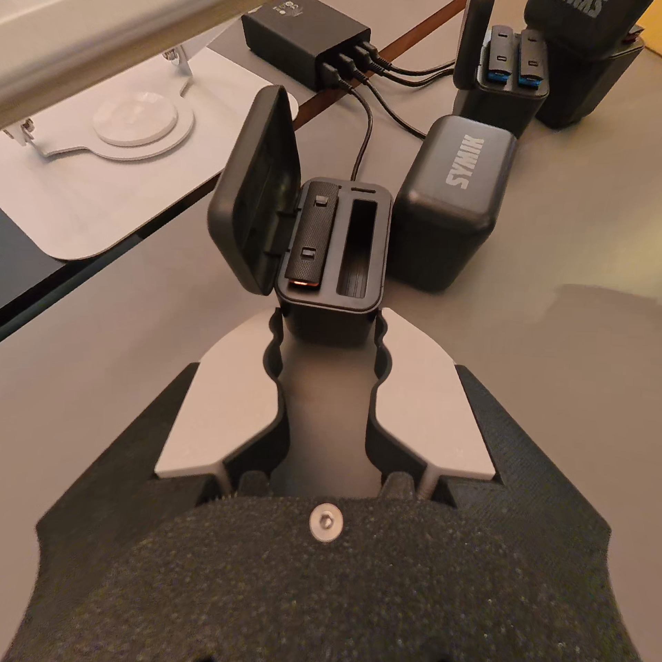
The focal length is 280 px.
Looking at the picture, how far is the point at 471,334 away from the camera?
0.17m

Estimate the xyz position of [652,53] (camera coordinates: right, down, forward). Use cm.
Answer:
(33.1, -28.5, 28.6)

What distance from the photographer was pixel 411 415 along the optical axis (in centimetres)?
7.4

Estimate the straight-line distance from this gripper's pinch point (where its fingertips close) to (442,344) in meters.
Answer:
0.07

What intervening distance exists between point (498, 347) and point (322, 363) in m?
0.10

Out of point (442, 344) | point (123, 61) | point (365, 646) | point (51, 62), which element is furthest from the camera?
point (442, 344)

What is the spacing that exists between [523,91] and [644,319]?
0.16 m

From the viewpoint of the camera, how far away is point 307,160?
219 mm

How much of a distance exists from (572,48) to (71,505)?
0.35 meters

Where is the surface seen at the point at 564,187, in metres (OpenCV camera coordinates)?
(0.179, -0.111, 0.213)

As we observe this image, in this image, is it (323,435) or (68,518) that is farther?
(323,435)

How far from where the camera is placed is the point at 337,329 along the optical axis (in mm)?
136

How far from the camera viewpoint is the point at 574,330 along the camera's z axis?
0.17m

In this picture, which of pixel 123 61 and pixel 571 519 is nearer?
pixel 571 519

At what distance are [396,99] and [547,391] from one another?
26.8 cm

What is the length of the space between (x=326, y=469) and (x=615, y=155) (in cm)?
32.9

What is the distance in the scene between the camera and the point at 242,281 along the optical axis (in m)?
0.11

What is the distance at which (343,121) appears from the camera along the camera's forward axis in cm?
23.9

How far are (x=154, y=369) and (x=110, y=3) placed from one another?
14.6 centimetres

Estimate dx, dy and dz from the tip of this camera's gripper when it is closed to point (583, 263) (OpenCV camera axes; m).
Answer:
(0.172, -0.036, 0.044)

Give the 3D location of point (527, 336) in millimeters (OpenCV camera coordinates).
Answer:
(118, 3, 167)

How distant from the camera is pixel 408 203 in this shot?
129 mm

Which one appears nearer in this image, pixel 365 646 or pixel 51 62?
pixel 365 646

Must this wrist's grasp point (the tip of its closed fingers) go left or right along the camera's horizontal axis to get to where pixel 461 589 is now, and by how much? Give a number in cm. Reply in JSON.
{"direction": "right", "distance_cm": 2.1}

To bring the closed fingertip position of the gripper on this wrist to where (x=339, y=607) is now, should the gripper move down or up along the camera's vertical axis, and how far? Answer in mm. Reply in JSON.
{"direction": "down", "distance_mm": 49}

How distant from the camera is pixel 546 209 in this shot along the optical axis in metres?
0.20

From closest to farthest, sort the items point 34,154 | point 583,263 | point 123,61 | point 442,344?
point 123,61
point 442,344
point 583,263
point 34,154
